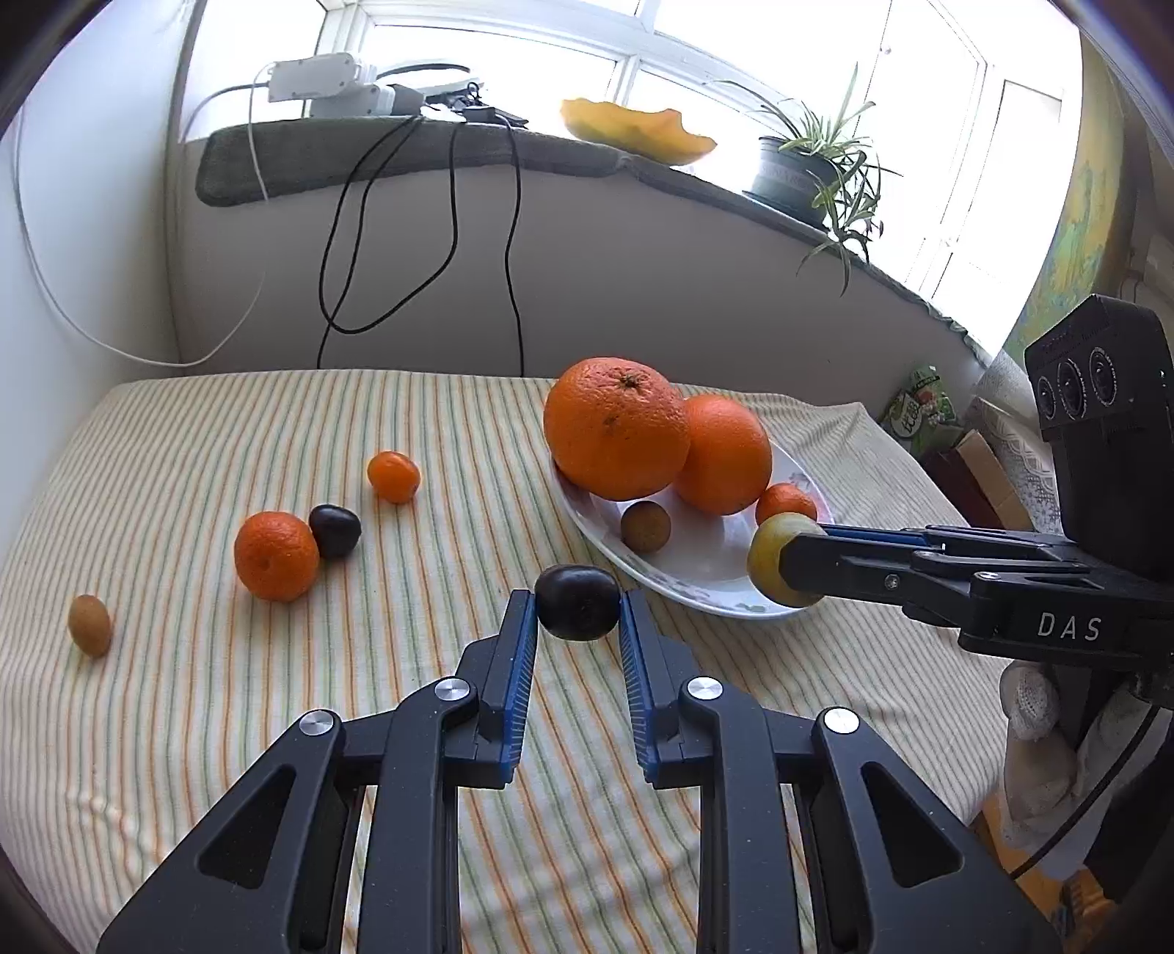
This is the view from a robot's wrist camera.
Any idea how wide the dark plum is (cm)? Answer: 2.2 centimeters
The dark plum at column 578, row 602 from the tiny orange fruit at column 395, row 475, distance (cm)? Answer: 13.9 centimeters
For this image, determine the depth of the dark plum. In cm, please. Answer: 11.5 centimeters
closer to camera: the mandarin or the tiny orange fruit? Answer: the mandarin
